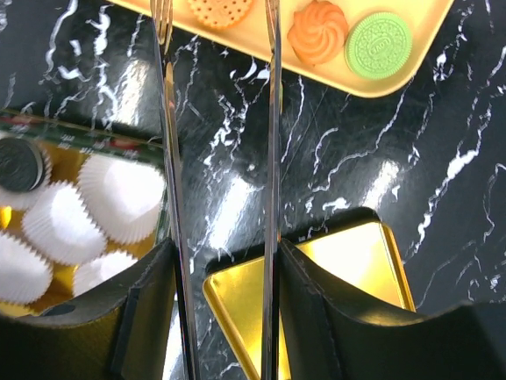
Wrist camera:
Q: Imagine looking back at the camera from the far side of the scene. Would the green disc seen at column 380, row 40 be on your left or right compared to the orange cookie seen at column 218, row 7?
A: left
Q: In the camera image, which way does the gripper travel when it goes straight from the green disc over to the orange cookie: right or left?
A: left
